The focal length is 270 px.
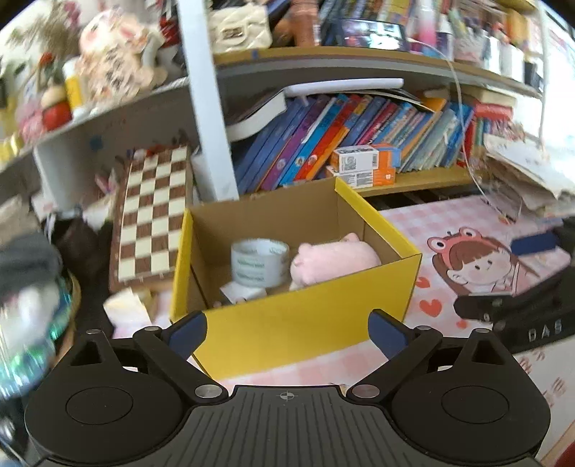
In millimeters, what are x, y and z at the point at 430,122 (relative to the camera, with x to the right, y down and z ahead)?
(332, -294, 515)

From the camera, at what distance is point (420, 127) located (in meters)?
0.527

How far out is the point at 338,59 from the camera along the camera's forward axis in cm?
45.5

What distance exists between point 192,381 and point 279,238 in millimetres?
372

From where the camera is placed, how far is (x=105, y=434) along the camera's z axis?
3.6 cm

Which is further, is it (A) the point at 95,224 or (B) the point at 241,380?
(A) the point at 95,224

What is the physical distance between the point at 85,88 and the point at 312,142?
1.496 feet

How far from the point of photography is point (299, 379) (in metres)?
0.267

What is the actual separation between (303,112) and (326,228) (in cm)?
24.3

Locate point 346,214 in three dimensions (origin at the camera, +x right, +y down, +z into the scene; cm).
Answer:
(8.7, -5.1, 39.5)

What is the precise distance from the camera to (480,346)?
7.3cm

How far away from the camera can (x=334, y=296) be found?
0.748 ft

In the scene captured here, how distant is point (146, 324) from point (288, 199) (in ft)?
0.930

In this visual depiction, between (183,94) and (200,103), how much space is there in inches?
12.16

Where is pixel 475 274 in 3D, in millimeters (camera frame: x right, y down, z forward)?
(300, 43, 354)

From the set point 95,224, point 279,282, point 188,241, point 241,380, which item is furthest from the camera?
point 95,224

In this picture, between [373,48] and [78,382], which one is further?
[373,48]

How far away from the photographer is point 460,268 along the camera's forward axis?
37.2 centimetres

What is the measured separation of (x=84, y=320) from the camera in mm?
311

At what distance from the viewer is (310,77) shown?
0.584 meters

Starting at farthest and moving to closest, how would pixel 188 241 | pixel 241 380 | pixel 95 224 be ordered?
pixel 95 224
pixel 188 241
pixel 241 380

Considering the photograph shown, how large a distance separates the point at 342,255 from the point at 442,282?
0.188m

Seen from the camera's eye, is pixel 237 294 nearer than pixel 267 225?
Yes
